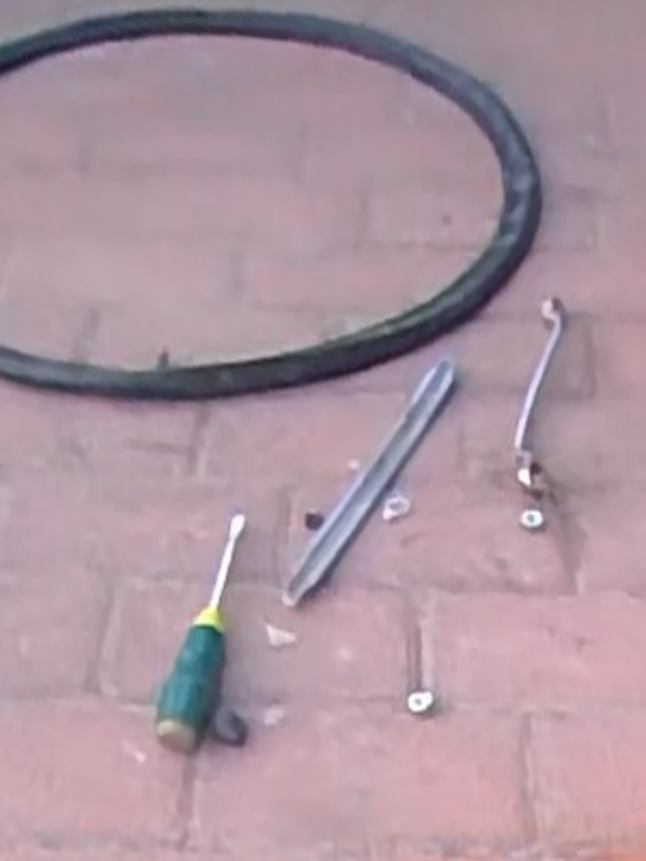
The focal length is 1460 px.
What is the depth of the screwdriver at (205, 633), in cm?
92.5
